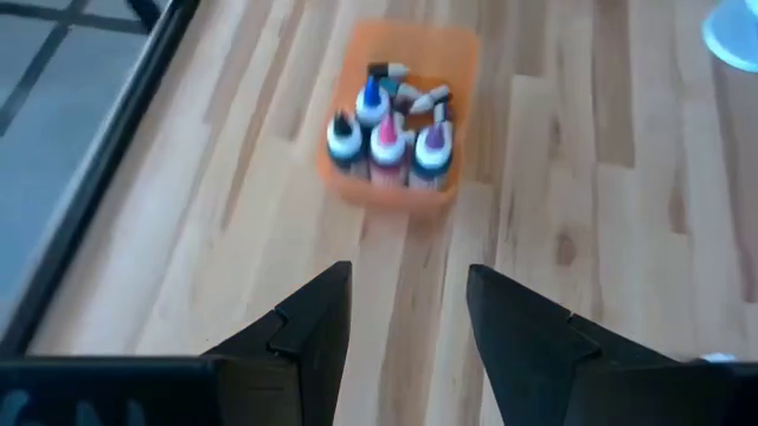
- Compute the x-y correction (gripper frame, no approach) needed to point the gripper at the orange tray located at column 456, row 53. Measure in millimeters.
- Right: 78 mm, up: 82 mm.
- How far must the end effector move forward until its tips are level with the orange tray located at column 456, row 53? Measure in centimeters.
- About 39.6 cm.
